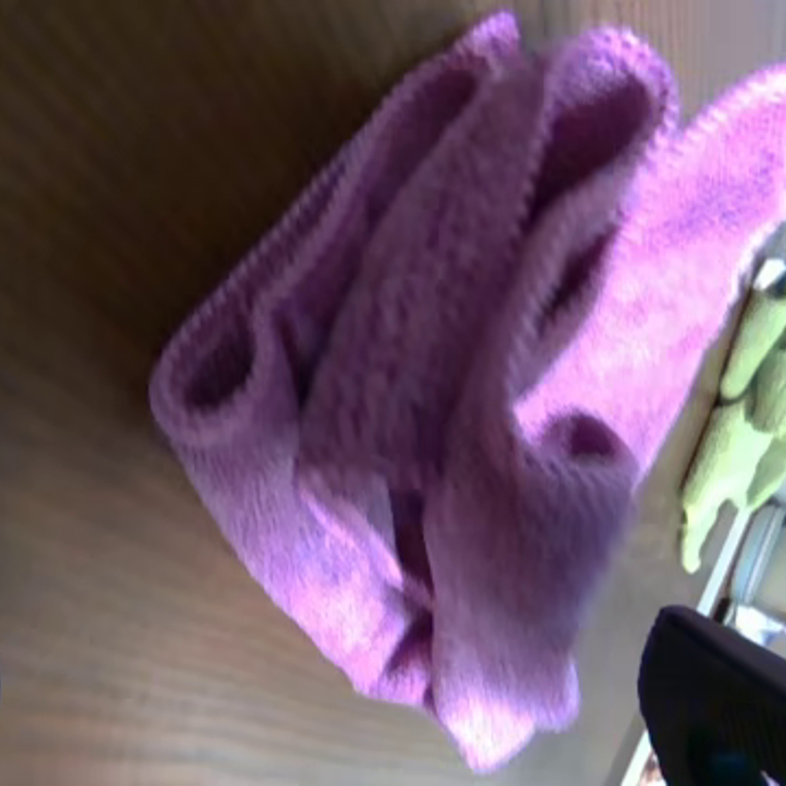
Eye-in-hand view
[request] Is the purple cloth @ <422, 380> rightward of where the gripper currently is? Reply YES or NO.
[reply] YES
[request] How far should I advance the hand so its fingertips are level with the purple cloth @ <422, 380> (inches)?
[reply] Roughly 0.7 inches
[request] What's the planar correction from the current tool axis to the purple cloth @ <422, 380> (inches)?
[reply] Right: 0.7 inches; up: 1.2 inches
